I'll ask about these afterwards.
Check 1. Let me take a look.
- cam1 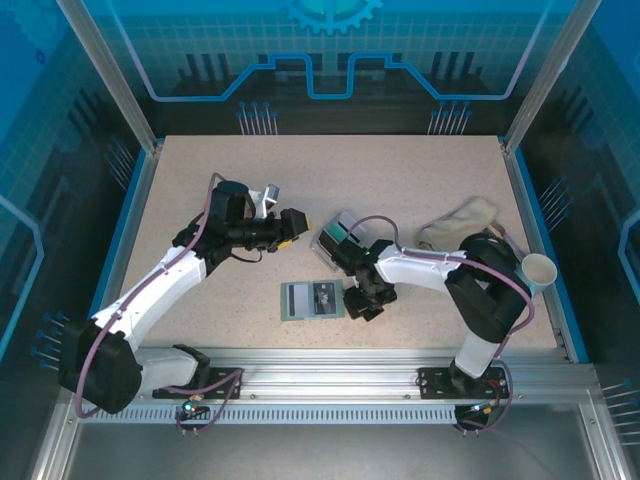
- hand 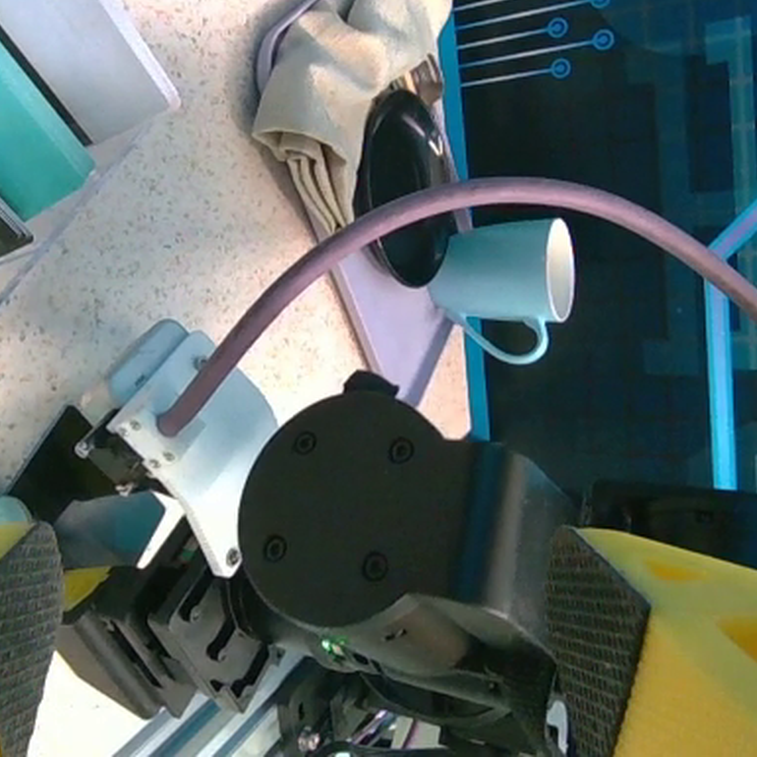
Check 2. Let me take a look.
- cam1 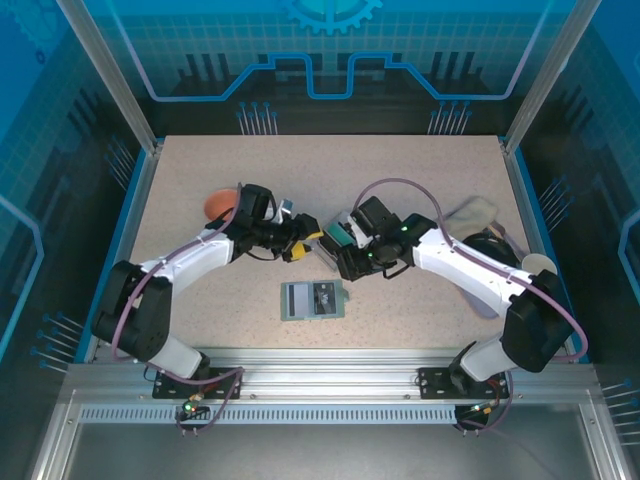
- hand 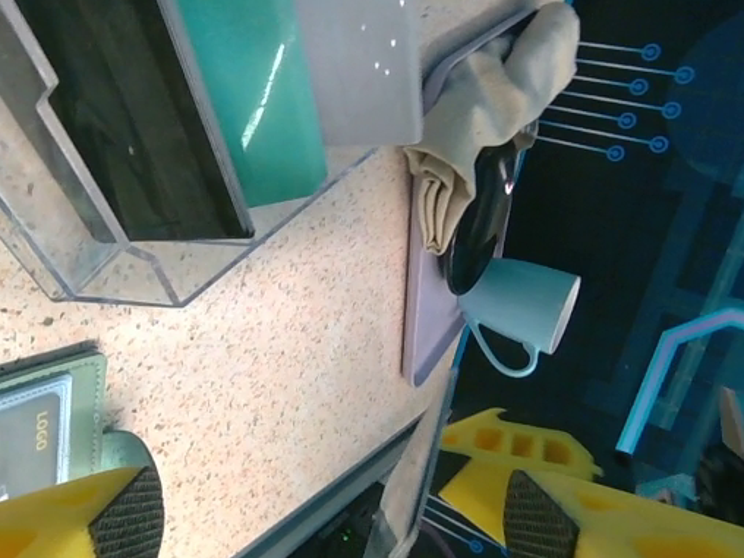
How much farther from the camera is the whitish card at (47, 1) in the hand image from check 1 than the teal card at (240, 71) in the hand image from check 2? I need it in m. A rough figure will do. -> 0.09 metres.
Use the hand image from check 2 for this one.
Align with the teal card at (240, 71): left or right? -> Left.
